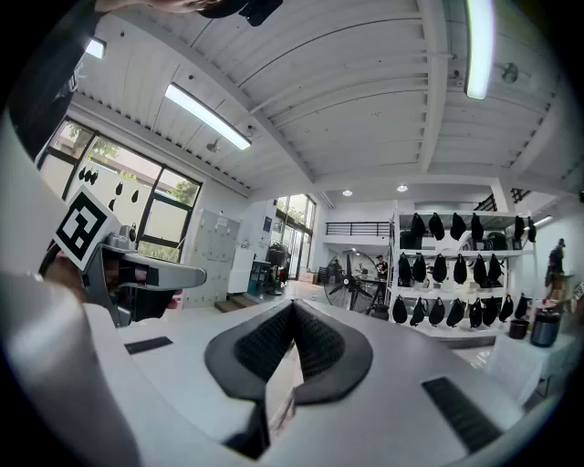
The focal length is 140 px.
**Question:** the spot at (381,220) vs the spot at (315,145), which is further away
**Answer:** spot at (381,220)

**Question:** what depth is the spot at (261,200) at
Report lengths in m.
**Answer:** 3.48

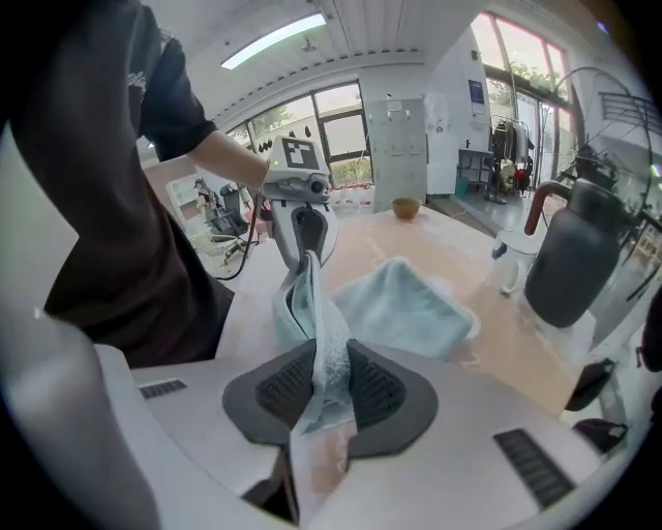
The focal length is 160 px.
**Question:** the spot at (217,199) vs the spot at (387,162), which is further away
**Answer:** spot at (217,199)

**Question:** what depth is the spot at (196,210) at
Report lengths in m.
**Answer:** 2.46

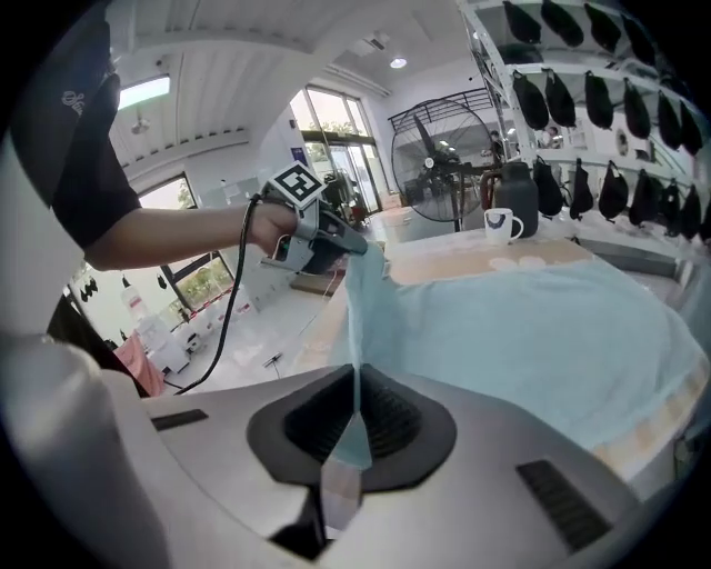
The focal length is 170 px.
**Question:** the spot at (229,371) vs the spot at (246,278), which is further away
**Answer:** spot at (246,278)

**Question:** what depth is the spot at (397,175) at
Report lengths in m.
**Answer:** 1.19

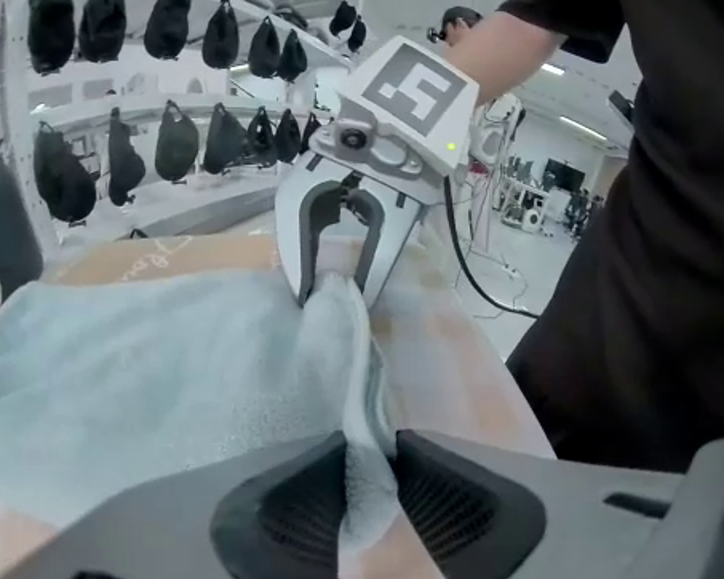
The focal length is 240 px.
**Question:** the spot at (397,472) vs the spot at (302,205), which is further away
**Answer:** spot at (302,205)

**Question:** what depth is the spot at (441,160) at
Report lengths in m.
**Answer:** 0.15

